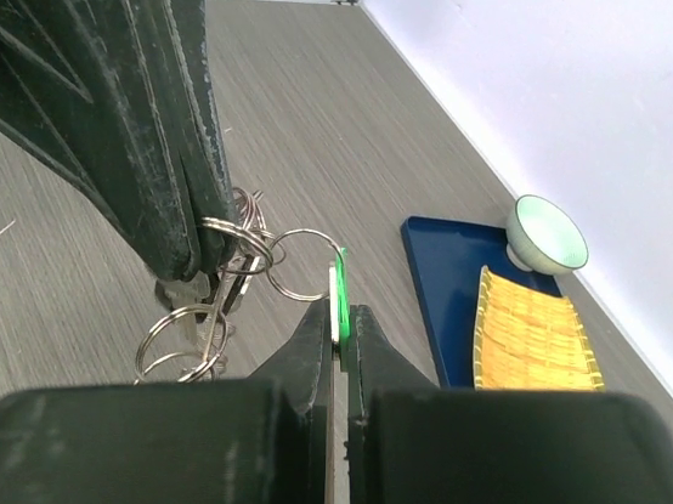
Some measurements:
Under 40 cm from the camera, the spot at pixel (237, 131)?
no

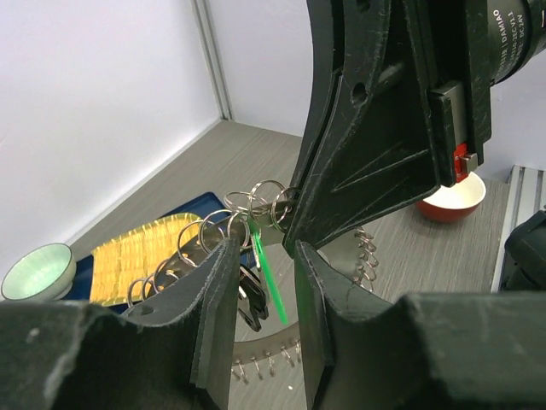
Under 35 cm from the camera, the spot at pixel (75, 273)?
no

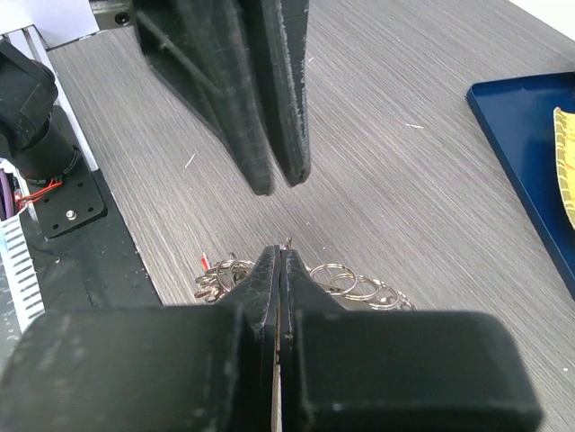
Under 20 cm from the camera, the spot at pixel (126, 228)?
no

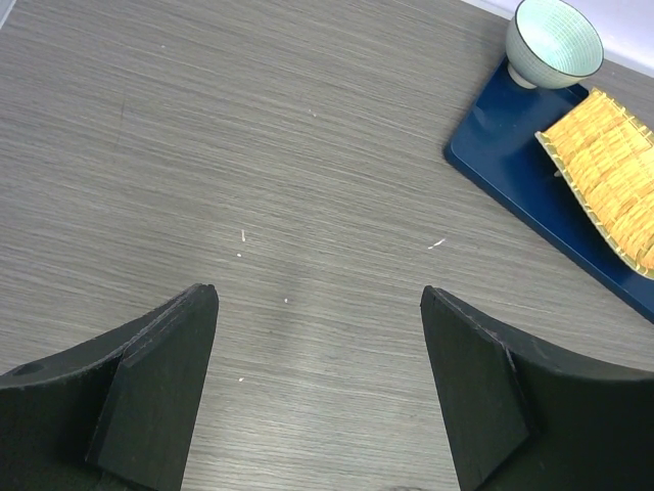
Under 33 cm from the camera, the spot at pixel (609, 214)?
no

